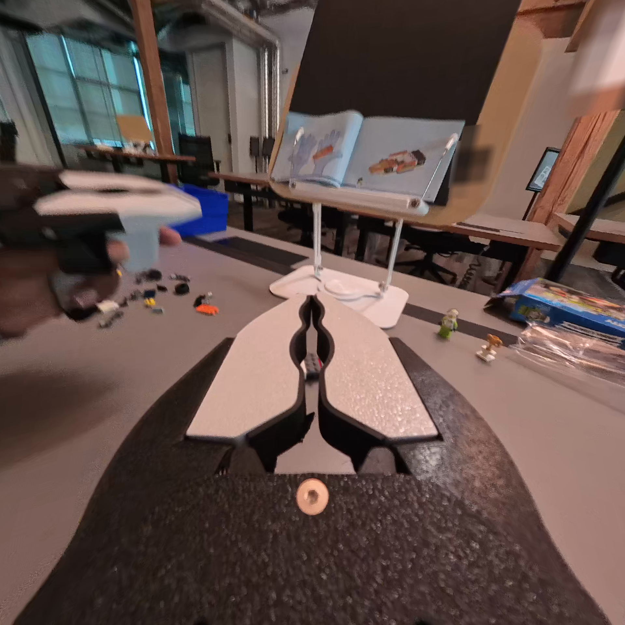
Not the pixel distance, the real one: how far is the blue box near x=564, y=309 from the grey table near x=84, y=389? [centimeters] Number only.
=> 61.7
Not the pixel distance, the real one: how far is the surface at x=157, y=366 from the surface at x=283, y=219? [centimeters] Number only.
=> 238.8
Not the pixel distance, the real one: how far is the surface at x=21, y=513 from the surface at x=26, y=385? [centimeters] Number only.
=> 13.3
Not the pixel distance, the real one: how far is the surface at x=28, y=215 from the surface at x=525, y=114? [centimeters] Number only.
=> 620.3
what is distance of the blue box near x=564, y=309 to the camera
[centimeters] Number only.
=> 39.4
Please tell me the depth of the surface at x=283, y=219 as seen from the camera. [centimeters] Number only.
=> 247.6
